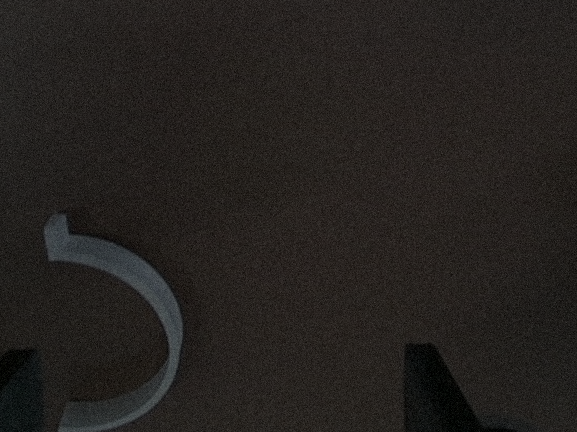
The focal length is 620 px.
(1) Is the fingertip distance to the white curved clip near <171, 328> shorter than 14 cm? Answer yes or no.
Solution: no
